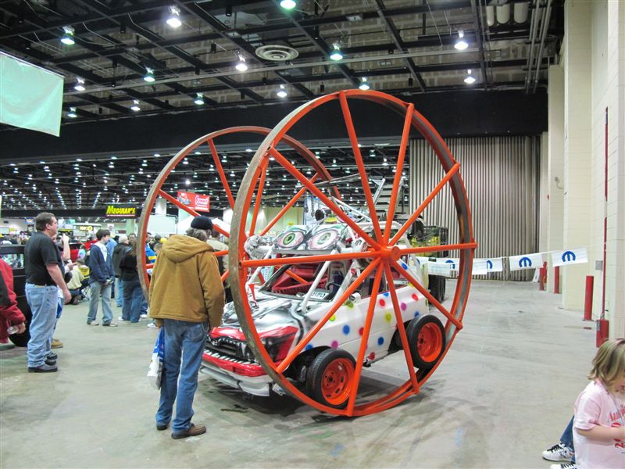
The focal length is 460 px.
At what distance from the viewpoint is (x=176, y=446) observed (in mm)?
3742

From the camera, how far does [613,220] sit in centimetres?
593

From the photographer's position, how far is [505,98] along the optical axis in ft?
55.8

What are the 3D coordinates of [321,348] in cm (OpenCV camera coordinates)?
(9, 113, 454)

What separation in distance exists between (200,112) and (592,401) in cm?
1888

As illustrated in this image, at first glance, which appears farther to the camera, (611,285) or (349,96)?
(611,285)

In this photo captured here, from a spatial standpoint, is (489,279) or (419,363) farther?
(489,279)

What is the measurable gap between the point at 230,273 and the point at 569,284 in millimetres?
10570

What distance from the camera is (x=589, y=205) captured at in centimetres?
1120

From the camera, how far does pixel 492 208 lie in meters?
18.5

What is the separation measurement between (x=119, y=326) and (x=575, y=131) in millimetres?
11325

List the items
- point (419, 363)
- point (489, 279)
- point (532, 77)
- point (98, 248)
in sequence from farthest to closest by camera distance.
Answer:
point (489, 279) → point (532, 77) → point (98, 248) → point (419, 363)

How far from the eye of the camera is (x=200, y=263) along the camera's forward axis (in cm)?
385

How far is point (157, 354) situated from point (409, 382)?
8.71 ft

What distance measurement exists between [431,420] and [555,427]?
111cm

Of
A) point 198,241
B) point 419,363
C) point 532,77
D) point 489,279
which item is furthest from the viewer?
point 489,279

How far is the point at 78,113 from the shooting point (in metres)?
19.9

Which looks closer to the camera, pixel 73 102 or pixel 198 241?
pixel 198 241

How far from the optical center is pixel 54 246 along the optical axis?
558 cm

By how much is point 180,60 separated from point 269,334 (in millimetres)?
13715

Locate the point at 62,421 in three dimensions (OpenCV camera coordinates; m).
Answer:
(-2.32, 1.74, 4.26)

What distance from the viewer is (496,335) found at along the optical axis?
8.38 meters

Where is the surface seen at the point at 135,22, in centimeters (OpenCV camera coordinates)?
(-457, -548, 1183)
